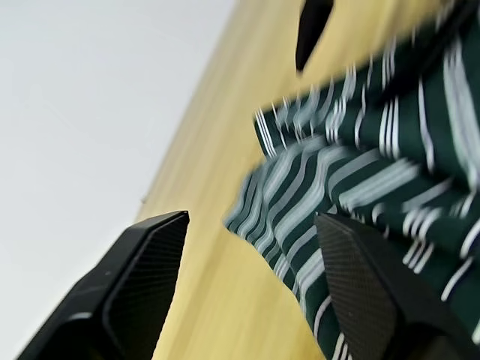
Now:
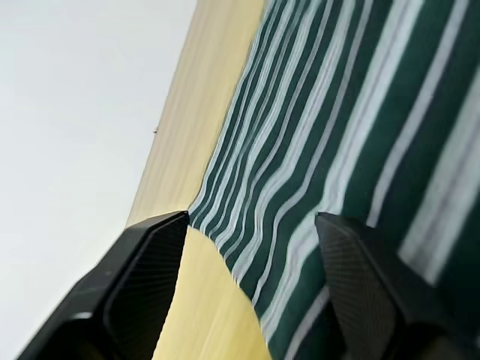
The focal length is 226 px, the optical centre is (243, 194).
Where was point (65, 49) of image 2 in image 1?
[62, 132]
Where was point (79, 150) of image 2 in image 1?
[61, 224]
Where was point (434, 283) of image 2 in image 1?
on the gripper
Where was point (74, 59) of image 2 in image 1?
[69, 140]
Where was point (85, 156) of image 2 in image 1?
[67, 230]
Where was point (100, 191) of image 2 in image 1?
[76, 266]
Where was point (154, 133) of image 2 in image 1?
[140, 204]
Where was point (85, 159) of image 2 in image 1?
[65, 233]
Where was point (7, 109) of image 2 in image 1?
out of view
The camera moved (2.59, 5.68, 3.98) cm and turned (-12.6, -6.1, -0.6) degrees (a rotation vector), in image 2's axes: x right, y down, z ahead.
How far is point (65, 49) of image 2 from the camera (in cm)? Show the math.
Same point in image 1: (62, 132)
Lens distortion: small
Corrected for the turn = (62, 132) rotated by (12.6, 6.1, 0.6) degrees = (86, 80)
Disparity in y = 80 - 49 = 31 px
Pixels from centre = 80 - 194 = -114 px
Depth = (focal length · move down - pixels from centre · move ahead) / disparity = (226 · 5.68 - (-114) · 3.98) / 31 = (1283.68 - (-453.72)) / 31 = 1737.4 / 31 = 56.0 cm
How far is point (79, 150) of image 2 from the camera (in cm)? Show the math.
Same point in image 1: (61, 224)
Lens distortion: small
Corrected for the turn = (61, 224) rotated by (12.6, 6.1, 0.6) degrees = (98, 172)
Disparity in y = 172 - 150 = 22 px
Pixels from centre = 172 - 194 = -22 px
Depth = (focal length · move down - pixels from centre · move ahead) / disparity = (226 · 5.68 - (-22) · 3.98) / 22 = (1283.68 - (-87.56)) / 22 = 1371.24 / 22 = 62.3 cm
